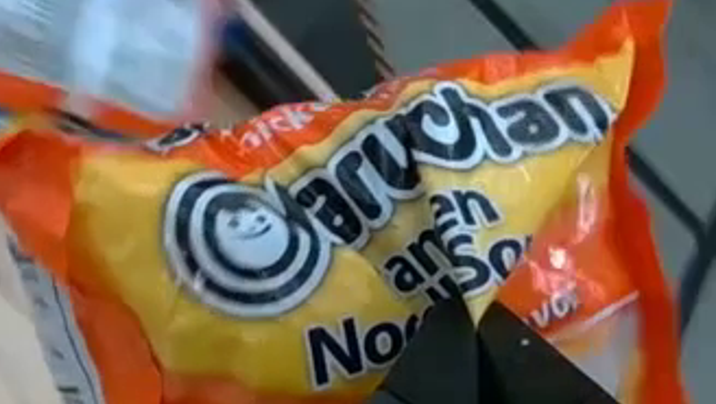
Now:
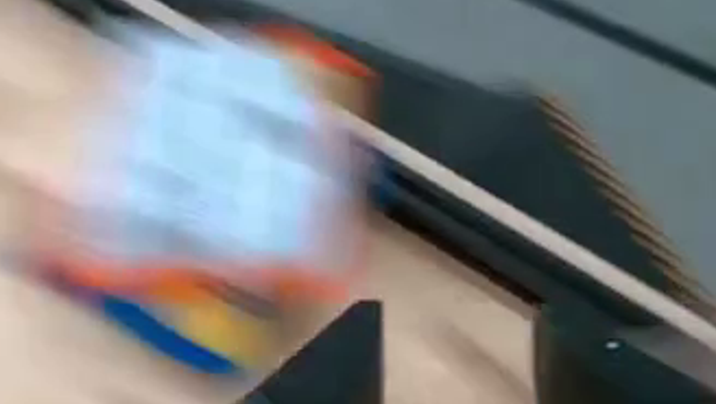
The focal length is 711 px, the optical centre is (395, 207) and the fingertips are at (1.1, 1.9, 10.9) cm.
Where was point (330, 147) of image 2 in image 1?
out of view
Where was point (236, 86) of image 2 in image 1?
out of view
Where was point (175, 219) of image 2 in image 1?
[14, 15]
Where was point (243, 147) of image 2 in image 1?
out of view
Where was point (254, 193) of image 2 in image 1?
[107, 10]
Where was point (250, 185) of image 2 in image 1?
out of view
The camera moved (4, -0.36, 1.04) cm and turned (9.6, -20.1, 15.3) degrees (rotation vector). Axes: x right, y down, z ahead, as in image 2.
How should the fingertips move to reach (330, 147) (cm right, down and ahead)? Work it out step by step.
Match in image 1: out of view, so can't triangulate
Depth by eye: about 33.9 cm
Right of the camera = (x - centre x) * depth / focal length = (330 - 395) * 33.9 / 711 = -3.1 cm
Down from the camera = (y - centre y) * depth / focal length = (147 - 207) * 33.9 / 711 = -2.9 cm
Offset = (right, down, depth) - fingertips = (-3.1, -2.9, 33.9) - (1.1, 1.9, 10.9) = (-4.2, -4.8, 23.0) cm
Would the fingertips close on that exact spot? no
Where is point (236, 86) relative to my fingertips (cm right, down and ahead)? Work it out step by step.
Match in image 1: out of view, so can't triangulate
Depth by eye: about 34.5 cm
Right of the camera = (x - centre x) * depth / focal length = (236 - 395) * 34.5 / 711 = -7.7 cm
Down from the camera = (y - centre y) * depth / focal length = (86 - 207) * 34.5 / 711 = -5.9 cm
Offset = (right, down, depth) - fingertips = (-7.7, -5.9, 34.5) - (1.1, 1.9, 10.9) = (-8.8, -7.8, 23.6) cm
Would the fingertips close on that exact spot? no
